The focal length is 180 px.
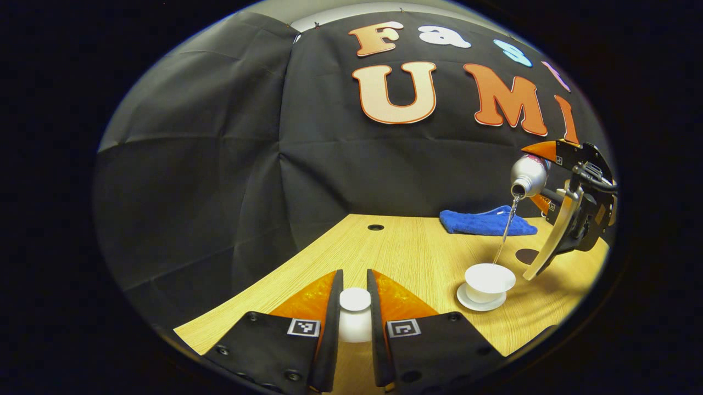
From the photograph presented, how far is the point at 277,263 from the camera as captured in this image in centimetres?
60.2

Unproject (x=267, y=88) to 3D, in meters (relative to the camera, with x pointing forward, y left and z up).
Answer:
(0.496, 0.333, 0.499)

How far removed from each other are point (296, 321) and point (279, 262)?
2.125ft

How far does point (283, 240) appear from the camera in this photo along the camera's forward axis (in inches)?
25.84

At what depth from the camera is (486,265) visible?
7.96 inches

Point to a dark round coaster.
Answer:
(528, 255)

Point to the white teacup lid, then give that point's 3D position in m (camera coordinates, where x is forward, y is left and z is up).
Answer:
[355,315], at (0.085, -0.002, -0.079)

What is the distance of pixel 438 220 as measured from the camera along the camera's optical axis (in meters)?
0.613

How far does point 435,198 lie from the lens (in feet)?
2.006

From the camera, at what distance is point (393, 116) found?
0.558 metres

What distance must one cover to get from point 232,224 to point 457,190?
2.521 ft

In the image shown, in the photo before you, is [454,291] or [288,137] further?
[288,137]

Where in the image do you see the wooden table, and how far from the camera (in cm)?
(406,252), 40.2 cm

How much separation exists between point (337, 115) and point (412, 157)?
0.341m

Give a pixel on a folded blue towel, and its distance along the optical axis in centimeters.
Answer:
[486, 222], 45.5 centimeters

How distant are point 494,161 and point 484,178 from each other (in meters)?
0.085

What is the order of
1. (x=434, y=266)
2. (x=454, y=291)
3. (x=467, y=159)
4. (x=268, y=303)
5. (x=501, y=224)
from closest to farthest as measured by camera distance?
(x=268, y=303) < (x=454, y=291) < (x=434, y=266) < (x=501, y=224) < (x=467, y=159)

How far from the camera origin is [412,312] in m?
0.077

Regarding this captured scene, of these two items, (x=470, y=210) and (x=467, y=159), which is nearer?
(x=467, y=159)

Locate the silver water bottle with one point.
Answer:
(528, 175)

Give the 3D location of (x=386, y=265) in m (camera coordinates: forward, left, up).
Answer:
(0.348, -0.073, -0.157)

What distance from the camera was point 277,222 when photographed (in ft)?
2.061
